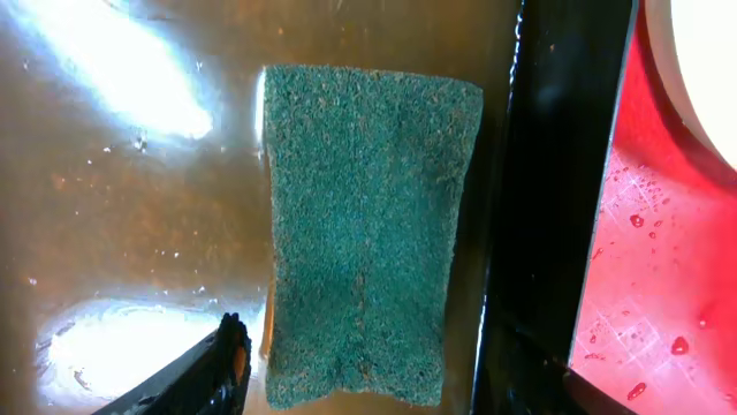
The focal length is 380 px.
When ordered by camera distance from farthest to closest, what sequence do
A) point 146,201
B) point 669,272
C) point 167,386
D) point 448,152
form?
point 669,272
point 146,201
point 448,152
point 167,386

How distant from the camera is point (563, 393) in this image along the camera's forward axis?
0.198 ft

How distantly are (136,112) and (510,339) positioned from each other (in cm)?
11.7

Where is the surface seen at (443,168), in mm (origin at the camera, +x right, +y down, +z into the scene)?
(19, -10, 94)

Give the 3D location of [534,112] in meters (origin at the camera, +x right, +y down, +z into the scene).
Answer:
(0.048, -0.028, 0.108)

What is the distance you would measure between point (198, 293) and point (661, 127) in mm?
166

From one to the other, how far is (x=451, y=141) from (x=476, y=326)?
0.07 meters

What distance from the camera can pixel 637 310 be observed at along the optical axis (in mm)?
144

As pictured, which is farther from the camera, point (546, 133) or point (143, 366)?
point (143, 366)

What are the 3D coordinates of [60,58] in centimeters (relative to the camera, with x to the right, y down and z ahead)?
(-8.6, -4.2, 10.3)

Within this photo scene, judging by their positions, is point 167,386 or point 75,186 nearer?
point 167,386

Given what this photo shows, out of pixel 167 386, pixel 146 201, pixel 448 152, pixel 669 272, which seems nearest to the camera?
pixel 167 386

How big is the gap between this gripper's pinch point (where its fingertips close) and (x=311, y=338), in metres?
0.02

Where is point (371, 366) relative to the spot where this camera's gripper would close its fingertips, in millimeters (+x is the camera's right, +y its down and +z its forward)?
(2, 10, 9)

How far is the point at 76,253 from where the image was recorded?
0.381 feet

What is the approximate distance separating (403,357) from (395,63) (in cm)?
8.6

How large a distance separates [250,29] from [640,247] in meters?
0.15

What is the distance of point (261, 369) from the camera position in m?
0.13

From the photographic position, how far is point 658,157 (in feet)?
0.42

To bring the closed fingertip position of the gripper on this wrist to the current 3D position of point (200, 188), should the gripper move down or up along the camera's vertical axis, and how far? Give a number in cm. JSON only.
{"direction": "up", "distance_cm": 4.0}

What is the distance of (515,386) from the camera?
77mm

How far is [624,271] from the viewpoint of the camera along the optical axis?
0.456 ft

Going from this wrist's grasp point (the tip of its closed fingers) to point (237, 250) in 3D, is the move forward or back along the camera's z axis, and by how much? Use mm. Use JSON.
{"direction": "forward", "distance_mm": 26}

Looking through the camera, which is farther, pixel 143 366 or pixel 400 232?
pixel 143 366

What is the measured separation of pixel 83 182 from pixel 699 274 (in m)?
0.22

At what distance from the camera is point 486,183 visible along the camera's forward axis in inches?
4.84

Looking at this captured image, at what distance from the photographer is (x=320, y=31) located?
0.11 meters
